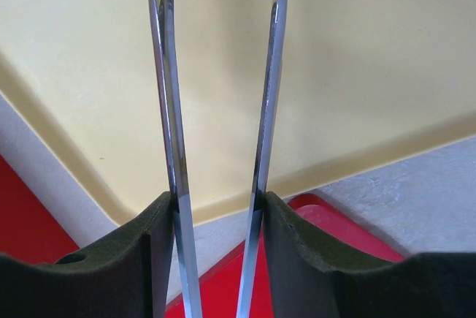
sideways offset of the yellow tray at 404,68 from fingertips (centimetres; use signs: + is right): 10
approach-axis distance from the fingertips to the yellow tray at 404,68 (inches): 3
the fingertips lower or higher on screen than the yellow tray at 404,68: lower
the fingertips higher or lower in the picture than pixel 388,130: lower
